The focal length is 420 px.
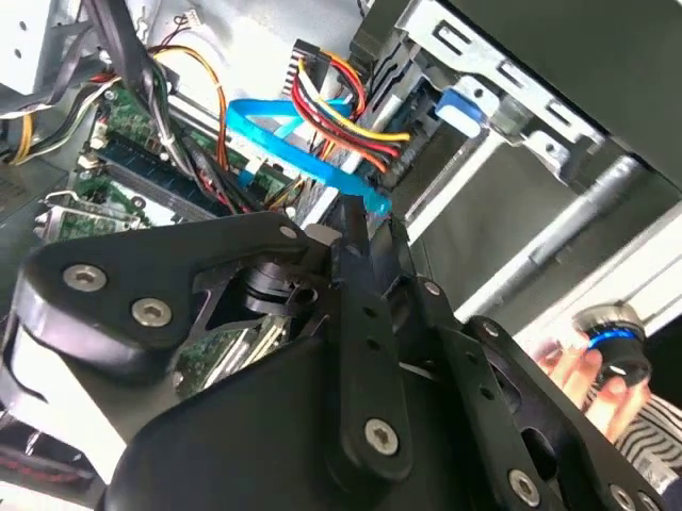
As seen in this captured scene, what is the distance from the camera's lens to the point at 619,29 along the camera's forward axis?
0.401ft

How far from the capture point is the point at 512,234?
22.0 centimetres

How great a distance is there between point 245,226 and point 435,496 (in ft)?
0.231

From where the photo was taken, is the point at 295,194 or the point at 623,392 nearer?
the point at 295,194

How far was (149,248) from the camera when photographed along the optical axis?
0.081 m

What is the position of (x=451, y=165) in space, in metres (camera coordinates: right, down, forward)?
(0.045, -0.035, 0.169)

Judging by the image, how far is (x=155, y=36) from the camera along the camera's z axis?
276 mm

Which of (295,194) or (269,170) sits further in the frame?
(269,170)

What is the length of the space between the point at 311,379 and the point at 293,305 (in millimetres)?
36

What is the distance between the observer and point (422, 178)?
17.3cm

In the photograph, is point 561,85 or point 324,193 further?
point 324,193

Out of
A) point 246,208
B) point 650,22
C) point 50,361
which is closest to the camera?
point 50,361

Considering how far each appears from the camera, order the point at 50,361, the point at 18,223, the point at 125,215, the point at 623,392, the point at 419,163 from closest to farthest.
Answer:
the point at 50,361 → the point at 419,163 → the point at 18,223 → the point at 125,215 → the point at 623,392

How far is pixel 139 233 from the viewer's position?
8.3cm

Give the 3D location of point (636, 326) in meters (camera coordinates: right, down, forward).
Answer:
(0.277, 0.068, 0.388)

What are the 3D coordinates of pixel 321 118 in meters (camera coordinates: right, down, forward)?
(-0.007, -0.053, 0.165)

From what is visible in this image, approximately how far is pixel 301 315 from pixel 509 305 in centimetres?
10.8

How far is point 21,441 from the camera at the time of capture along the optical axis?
0.309 meters

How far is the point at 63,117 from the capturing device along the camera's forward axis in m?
0.309

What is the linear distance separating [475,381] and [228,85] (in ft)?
0.924

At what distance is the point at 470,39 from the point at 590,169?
6.6 cm

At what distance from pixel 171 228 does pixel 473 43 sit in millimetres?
106

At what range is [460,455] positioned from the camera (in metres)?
0.073
